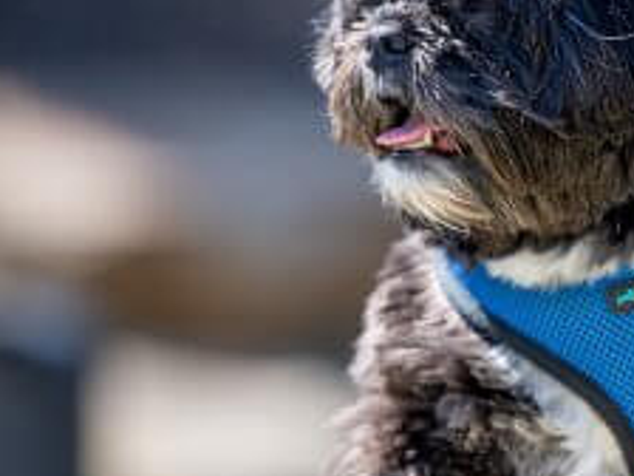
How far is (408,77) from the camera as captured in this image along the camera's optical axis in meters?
3.20

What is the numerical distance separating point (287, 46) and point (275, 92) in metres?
0.60

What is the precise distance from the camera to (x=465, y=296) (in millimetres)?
3484

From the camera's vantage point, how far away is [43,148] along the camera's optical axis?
14.9m

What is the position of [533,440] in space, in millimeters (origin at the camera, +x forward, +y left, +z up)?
(3408, -287, -268)

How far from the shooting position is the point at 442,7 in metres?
3.26

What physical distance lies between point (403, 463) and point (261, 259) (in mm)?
10724

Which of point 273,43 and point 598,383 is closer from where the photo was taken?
point 598,383

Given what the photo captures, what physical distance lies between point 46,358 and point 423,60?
442 centimetres

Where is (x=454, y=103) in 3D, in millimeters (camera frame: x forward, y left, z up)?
(3190, -169, 166)

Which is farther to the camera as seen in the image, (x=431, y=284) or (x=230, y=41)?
(x=230, y=41)

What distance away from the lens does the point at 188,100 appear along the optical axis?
16.1 metres

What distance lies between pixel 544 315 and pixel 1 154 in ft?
38.2

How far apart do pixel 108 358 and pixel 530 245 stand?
10.3m

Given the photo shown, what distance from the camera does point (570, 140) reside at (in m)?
3.23

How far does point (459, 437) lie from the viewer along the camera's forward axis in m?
3.42

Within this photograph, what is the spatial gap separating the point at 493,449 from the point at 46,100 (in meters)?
12.6

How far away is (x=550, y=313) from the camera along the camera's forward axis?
342 cm

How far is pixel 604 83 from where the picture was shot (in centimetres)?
320

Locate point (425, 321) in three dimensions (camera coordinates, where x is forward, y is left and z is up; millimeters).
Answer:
(3522, -149, -114)

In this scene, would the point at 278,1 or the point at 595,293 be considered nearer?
the point at 595,293
